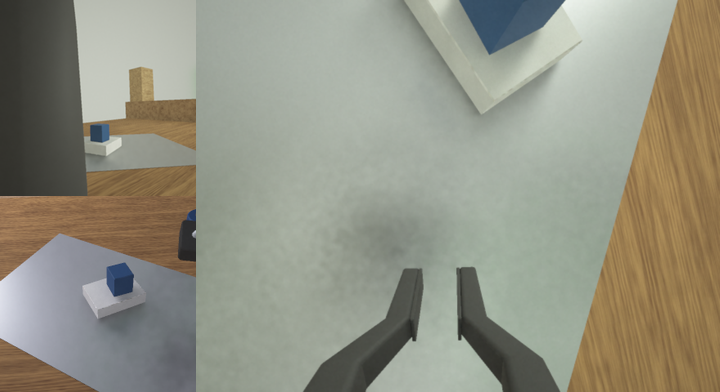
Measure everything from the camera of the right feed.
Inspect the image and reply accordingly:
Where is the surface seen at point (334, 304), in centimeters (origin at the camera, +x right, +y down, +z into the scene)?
(-7.4, 6.6, 16.4)

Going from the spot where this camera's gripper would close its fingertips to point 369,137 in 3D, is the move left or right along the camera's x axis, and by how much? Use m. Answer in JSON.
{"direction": "left", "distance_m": 0.047}

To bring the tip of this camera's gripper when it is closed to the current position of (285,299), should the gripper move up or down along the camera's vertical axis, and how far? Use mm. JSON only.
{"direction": "down", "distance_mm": 24}

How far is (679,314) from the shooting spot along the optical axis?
0.729 ft

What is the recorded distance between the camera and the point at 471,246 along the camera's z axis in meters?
0.18

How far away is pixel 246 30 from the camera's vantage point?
0.511 feet

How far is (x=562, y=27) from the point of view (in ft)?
0.56

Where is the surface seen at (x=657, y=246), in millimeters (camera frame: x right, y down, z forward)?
(160, 40, 218)

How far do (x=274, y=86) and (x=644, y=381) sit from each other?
33.4 cm

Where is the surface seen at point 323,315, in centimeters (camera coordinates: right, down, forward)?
(-8.1, 7.2, 16.3)

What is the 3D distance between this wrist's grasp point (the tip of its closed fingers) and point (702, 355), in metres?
0.26

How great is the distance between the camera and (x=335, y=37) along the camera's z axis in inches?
6.54

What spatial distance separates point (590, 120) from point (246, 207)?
23.4 centimetres

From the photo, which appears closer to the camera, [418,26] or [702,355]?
[418,26]

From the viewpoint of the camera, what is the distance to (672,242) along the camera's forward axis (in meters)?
0.22

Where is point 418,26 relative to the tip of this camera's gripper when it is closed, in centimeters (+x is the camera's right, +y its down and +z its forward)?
(-1.8, -14.7, 5.5)

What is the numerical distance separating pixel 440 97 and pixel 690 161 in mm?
213

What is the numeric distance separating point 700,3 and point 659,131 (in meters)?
0.12

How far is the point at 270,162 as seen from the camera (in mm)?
158

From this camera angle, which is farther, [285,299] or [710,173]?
[710,173]

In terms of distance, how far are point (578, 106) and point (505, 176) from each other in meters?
0.08

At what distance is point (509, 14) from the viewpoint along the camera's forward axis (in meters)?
0.13

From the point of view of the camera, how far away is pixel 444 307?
179 millimetres

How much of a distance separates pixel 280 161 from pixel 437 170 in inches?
3.62
